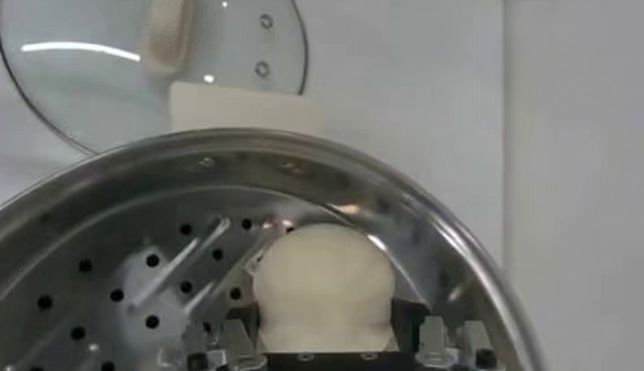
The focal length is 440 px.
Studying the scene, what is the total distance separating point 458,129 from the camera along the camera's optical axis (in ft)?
1.734

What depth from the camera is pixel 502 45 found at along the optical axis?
1.945ft

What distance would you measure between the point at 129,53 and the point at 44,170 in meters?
0.132

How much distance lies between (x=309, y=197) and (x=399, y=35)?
35.4 centimetres

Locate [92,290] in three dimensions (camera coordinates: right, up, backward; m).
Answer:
(-0.118, -0.054, -0.216)

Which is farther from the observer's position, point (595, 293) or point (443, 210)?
point (595, 293)

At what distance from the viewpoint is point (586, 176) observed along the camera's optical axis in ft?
1.474

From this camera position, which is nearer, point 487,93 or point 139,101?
point 139,101

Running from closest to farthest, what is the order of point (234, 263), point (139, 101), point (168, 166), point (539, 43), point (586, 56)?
point (168, 166), point (234, 263), point (139, 101), point (586, 56), point (539, 43)

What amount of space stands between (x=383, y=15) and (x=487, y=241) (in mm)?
290

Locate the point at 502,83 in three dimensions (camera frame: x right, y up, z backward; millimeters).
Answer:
(230, 130, -575)

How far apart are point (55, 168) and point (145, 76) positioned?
116 millimetres

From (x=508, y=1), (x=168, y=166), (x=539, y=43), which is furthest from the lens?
(x=508, y=1)

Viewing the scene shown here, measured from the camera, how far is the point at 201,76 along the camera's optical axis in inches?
16.83

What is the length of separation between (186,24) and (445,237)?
306mm

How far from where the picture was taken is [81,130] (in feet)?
1.228

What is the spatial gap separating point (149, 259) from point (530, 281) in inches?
16.18

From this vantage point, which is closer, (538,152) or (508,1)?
(538,152)

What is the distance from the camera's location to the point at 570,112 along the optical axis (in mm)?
487

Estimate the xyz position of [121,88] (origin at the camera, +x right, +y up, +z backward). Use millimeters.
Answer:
(-182, 88, -397)

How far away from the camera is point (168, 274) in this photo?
23.4cm

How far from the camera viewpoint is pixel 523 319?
0.762 feet

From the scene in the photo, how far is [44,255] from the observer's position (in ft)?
0.670
